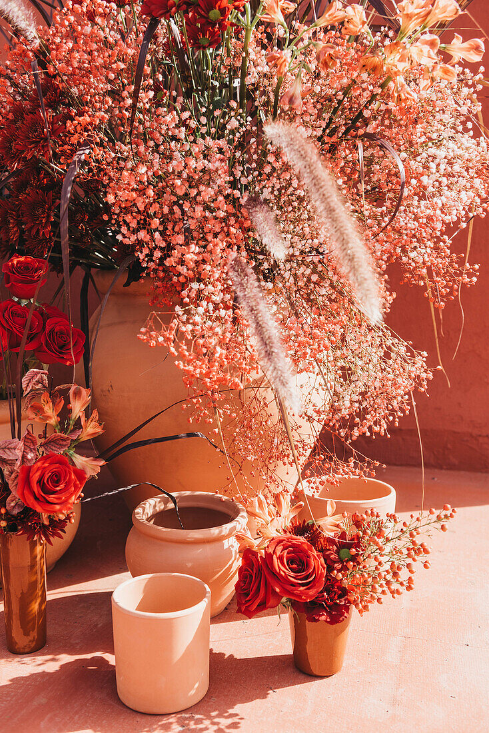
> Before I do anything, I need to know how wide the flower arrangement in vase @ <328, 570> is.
25.3cm.
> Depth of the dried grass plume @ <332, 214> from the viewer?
89.0cm.
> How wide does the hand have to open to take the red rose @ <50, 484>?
7.4cm.
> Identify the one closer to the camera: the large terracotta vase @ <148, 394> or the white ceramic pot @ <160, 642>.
The white ceramic pot.
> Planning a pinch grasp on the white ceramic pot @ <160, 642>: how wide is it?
9.8cm.
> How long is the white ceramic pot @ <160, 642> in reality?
14.5cm.
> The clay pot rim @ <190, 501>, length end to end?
14.3cm.
